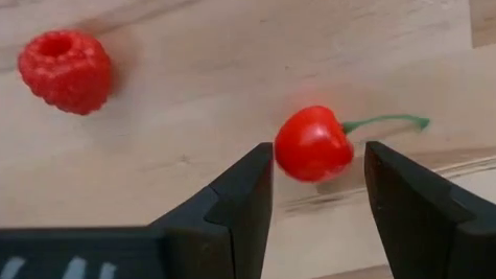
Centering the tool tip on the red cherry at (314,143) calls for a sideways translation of 0.3cm left.
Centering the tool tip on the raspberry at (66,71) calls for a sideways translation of 7.4cm left.
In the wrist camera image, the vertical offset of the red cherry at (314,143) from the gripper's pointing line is 0.4cm up.
